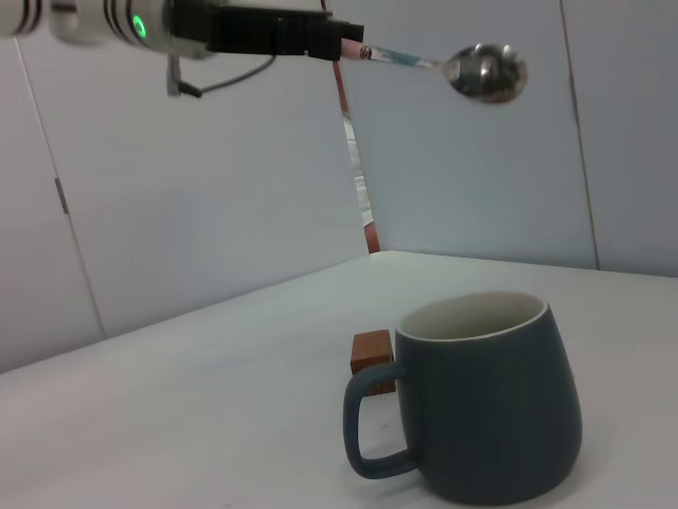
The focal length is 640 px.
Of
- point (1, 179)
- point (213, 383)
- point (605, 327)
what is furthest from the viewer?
point (1, 179)

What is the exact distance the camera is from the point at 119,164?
2.701ft

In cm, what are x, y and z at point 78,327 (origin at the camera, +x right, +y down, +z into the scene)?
(-34.0, 9.1, 82.3)

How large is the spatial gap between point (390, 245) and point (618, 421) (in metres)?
0.647

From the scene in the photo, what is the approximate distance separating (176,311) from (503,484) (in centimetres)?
64.6

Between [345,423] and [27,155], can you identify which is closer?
[345,423]

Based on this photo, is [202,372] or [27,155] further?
[27,155]

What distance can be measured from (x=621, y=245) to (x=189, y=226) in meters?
0.539

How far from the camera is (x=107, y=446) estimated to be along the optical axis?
1.615ft

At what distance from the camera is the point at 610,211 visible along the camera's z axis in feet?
2.135

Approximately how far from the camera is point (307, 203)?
0.952m

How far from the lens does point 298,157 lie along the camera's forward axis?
3.073 ft

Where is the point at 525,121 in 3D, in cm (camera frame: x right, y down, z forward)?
(19.7, -14.7, 70.5)

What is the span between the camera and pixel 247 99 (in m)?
0.892

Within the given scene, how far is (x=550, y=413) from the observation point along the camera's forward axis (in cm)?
31.0

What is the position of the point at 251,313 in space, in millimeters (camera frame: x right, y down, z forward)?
(-118, 72, 803)

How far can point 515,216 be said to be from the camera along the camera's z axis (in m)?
0.764

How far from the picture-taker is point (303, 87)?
0.929 metres

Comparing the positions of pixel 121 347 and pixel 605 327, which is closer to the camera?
pixel 605 327

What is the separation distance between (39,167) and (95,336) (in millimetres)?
223

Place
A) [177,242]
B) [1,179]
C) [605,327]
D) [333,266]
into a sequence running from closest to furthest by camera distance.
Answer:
[605,327]
[1,179]
[177,242]
[333,266]

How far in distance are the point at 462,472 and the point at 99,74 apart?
69.0cm

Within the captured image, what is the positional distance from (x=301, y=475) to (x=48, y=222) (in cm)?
55.4
